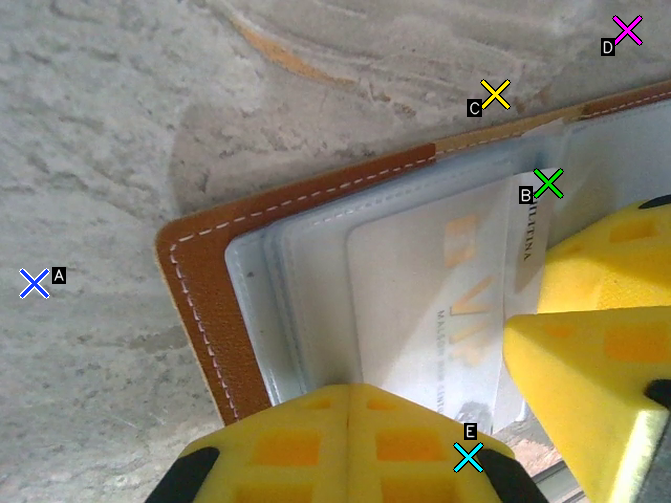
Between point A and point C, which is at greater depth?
point C
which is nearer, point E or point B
point E
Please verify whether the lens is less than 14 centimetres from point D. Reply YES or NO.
YES.
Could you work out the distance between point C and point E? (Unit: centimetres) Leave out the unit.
7.3
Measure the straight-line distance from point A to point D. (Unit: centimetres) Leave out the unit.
13.7
